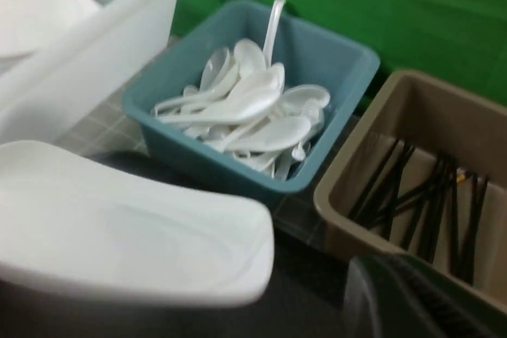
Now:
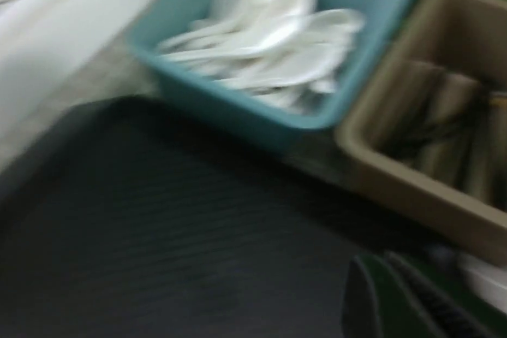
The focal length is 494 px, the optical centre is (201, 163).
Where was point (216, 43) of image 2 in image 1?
[204, 109]
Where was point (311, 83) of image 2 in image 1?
[286, 151]
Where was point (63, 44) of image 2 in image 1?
[66, 101]
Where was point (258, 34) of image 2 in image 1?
[240, 103]
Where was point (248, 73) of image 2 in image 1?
[231, 138]
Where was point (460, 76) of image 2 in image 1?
[422, 152]
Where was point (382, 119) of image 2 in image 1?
[350, 186]
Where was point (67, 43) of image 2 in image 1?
[70, 101]
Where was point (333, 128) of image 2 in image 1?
[306, 193]
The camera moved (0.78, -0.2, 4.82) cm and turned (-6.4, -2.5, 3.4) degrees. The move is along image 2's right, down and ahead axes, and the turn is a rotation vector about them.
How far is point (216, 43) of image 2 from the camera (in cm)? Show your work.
Same point in image 1: (204, 109)
Lens distortion: small
Corrected for the turn = (204, 109) rotated by (6.4, 2.5, -3.4) degrees = (221, 51)
Parallax in y = 51 - 43 = 8 px, too small to triangulate
Depth ~ 57.1 cm
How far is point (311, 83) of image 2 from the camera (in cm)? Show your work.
Same point in image 1: (286, 151)
Lens distortion: small
Corrected for the turn = (286, 151) rotated by (6.4, 2.5, -3.4) degrees = (307, 89)
Parallax in y = 89 - 83 = 6 px, too small to triangulate
Depth ~ 53.5 cm
